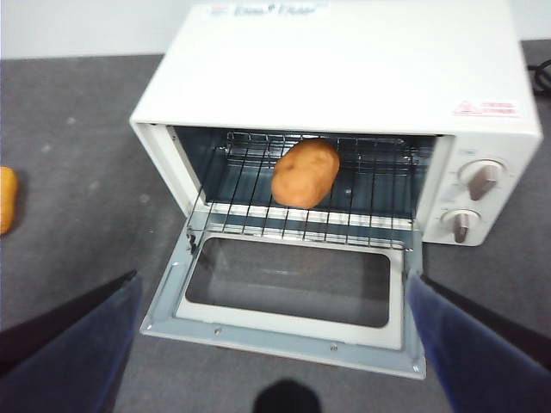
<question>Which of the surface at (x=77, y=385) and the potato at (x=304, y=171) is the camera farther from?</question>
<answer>The potato at (x=304, y=171)</answer>
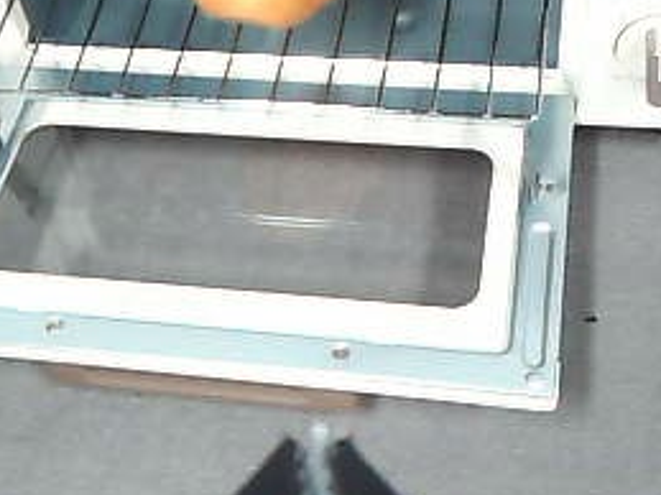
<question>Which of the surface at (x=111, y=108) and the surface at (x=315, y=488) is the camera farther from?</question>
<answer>The surface at (x=111, y=108)</answer>
